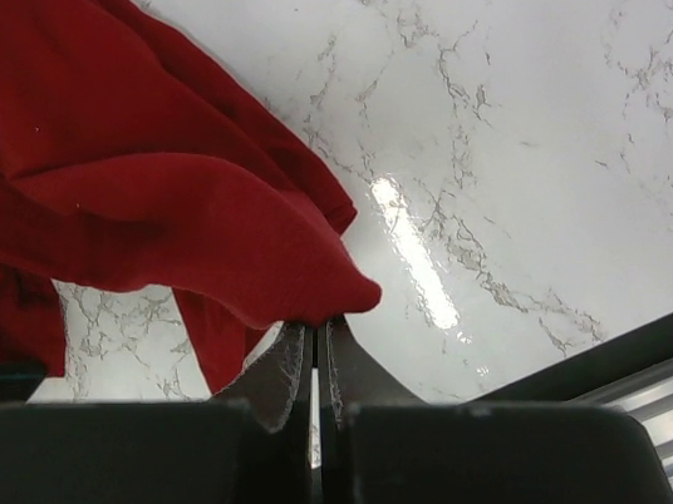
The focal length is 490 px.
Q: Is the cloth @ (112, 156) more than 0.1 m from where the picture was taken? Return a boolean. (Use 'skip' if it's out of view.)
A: true
